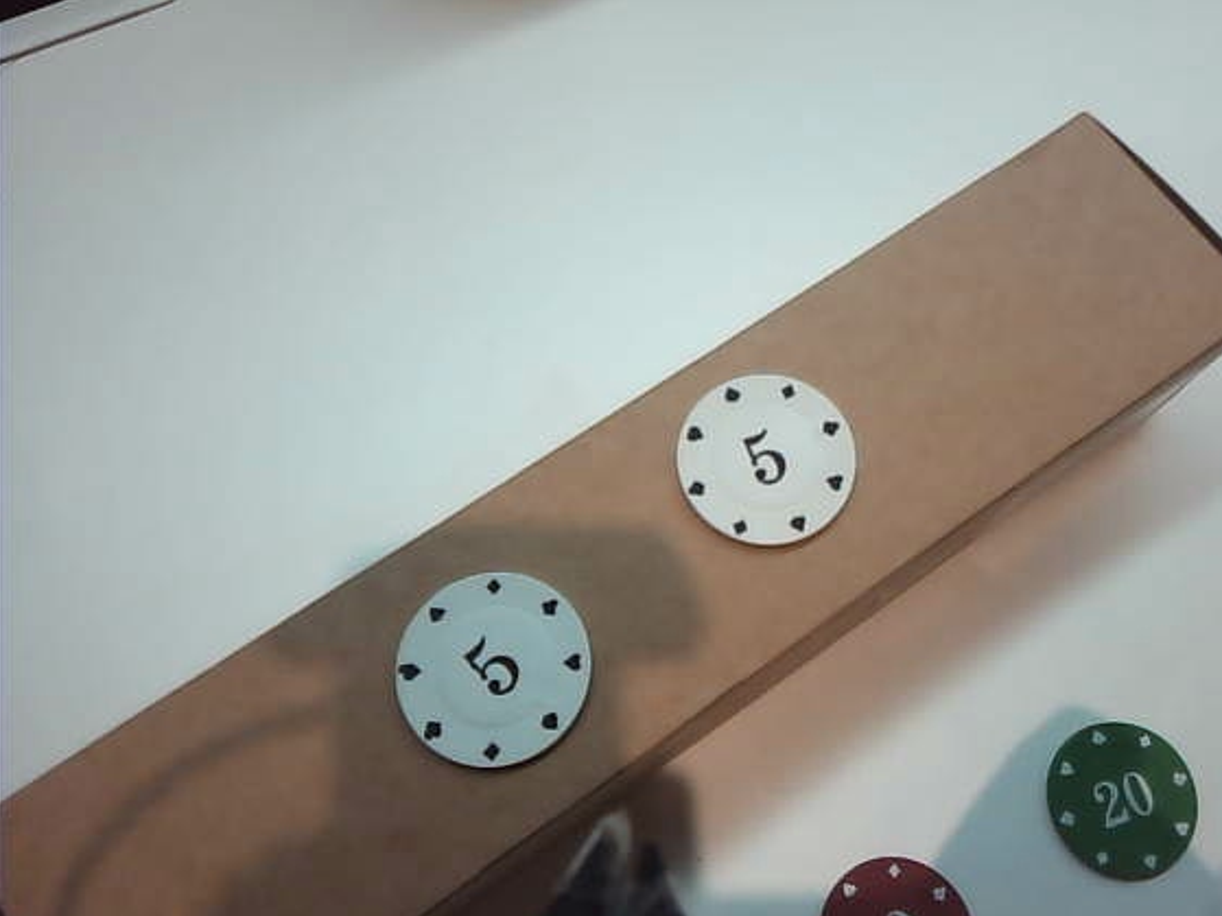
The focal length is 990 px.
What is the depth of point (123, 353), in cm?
28.8
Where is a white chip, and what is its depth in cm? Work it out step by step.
Location: (495, 650)
Edges: (396, 671), (589, 671)
Apparent size = 589 − 396 = 193 px
Real size ≈ 3.8 cm
Depth = focal length × real size / apparent size = 990 × 3.8 / 193 = 19.5 cm
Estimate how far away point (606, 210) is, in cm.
30.6
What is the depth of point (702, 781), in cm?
25.9
